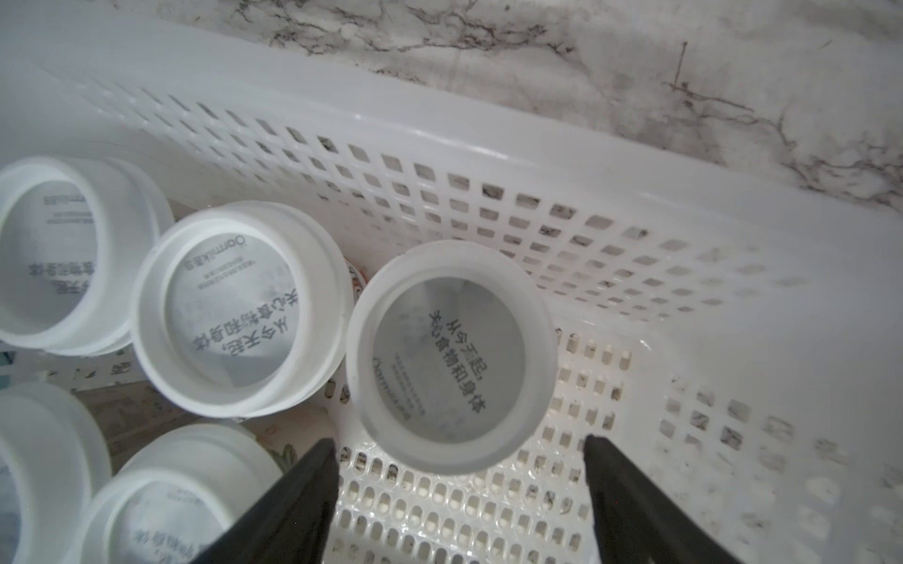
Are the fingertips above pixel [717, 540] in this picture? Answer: yes
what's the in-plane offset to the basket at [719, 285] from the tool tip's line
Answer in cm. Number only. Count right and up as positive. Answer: [8.5, 4.1]
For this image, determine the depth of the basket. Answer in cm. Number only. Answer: 10.2
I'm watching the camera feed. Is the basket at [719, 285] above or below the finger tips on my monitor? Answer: above
